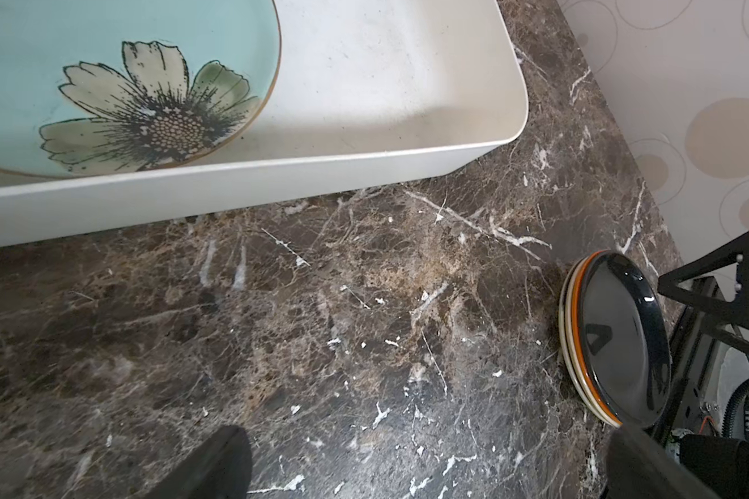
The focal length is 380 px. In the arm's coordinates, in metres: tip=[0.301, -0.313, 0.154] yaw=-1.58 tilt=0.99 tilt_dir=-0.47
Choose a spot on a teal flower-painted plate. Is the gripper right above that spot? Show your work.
Teal flower-painted plate: pixel (86, 32)
Spot straight below the gripper: (272, 421)
Gap right in the picture ≈ -0.119 m
Gap up in the picture ≈ 0.172 m
Picture right, in the arm's axes = (cos(yaw), sin(yaw)) = (cos(-1.58), sin(-1.58)) = (-0.009, -1.000)
Picture up, in the arm's axes = (-sin(yaw), cos(yaw)) = (1.000, -0.009)
Move = gap right × picture right + gap up × picture up = -0.119 × (-0.009, -1.000) + 0.172 × (1.000, -0.009) = (0.173, 0.117) m
Target = tip + move = (0.301, -0.313) + (0.173, 0.117) = (0.474, -0.196) m
Length of the move = √(0.173² + 0.117²) = 0.209 m
Lined up (within 0.02 m)? 0.209 ≥ 0.02, so no
